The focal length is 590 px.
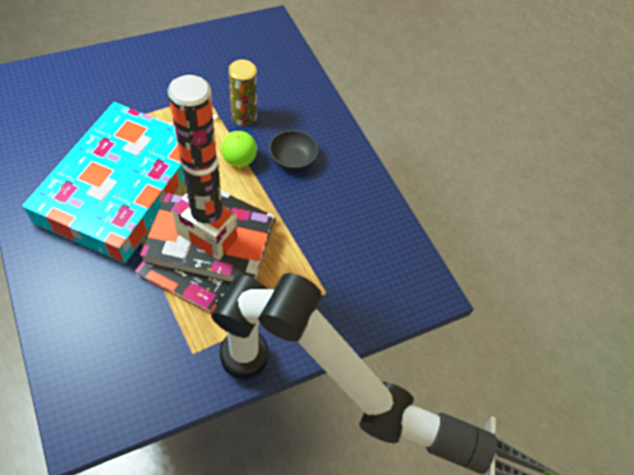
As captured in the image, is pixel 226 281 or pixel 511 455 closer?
pixel 511 455

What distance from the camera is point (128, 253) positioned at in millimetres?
1028

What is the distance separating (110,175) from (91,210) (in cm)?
8.0

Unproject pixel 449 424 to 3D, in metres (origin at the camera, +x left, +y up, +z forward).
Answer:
(-0.181, -0.257, 0.796)

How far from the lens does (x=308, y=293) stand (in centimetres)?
71.7

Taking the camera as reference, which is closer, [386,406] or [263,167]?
[386,406]

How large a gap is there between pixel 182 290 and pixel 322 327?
1.162 feet

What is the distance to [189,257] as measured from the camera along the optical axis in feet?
3.29

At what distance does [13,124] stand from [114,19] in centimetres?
159.6

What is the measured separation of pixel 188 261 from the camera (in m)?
1.00

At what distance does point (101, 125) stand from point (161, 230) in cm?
26.5

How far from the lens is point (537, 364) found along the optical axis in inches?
73.63

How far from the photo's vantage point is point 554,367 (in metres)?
1.87

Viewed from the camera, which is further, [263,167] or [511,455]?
[263,167]

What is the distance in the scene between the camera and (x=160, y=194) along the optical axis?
106.1cm

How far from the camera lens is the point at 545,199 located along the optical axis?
224.0cm

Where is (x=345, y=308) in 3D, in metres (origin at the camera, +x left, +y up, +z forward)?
(-0.050, -0.124, 1.022)
